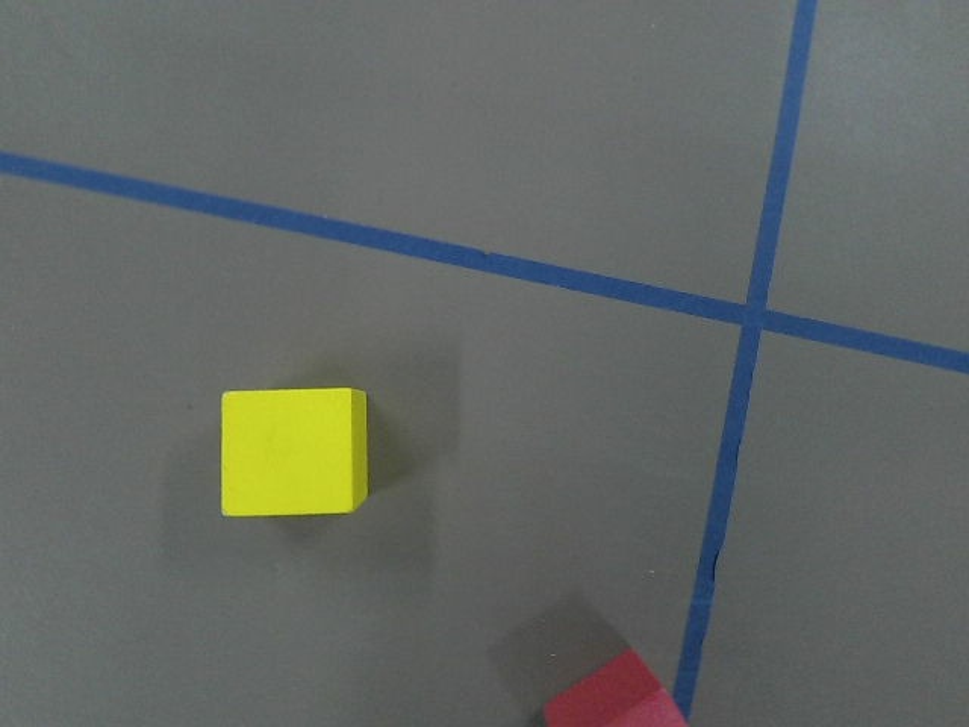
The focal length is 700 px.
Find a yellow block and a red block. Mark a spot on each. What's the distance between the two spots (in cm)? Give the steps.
Yellow block: pixel (295, 452), depth ≈ 27.4 cm
Red block: pixel (613, 705), depth ≈ 29.5 cm
Difference across the image ≈ 16.8 cm
Depth difference = 29.5 - 27.4 = 2.1 cm
Straight-line distance = √(difference across the image² + depth difference²) = √(16.8² + 2.1²) = 16.9 cm
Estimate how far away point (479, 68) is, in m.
0.337
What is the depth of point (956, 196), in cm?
34.6
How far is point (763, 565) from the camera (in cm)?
33.2
